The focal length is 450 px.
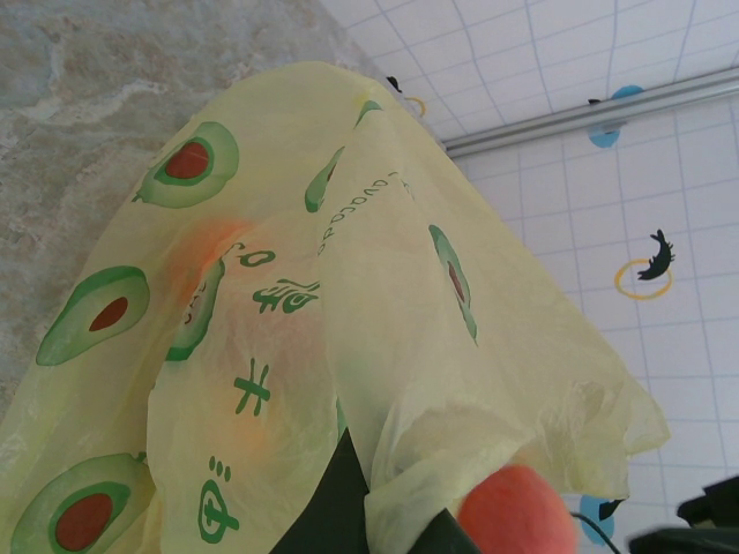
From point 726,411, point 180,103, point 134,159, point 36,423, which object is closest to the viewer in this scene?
point 36,423

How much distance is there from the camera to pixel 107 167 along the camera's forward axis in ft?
0.795

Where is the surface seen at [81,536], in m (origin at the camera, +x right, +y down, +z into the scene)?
(-0.123, 0.110, 0.192)

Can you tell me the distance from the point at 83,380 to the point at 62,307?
0.040m

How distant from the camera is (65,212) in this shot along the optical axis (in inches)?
8.67

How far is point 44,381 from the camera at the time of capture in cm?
19.0

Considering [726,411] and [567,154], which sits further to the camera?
[567,154]

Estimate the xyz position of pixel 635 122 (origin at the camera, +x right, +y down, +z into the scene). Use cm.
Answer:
(45.2, -26.4, 75.7)

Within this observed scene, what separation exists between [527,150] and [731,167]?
0.310 meters

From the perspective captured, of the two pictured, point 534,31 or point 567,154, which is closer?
point 534,31

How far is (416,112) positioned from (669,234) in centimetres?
45.7

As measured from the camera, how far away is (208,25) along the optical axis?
1.057 ft

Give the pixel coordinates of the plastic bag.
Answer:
[346, 289]

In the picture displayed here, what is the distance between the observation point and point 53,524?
0.188 metres

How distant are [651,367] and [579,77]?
0.469 meters

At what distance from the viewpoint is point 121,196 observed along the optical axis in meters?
0.248

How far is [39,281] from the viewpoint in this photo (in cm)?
20.7

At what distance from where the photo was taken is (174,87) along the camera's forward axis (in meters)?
0.289
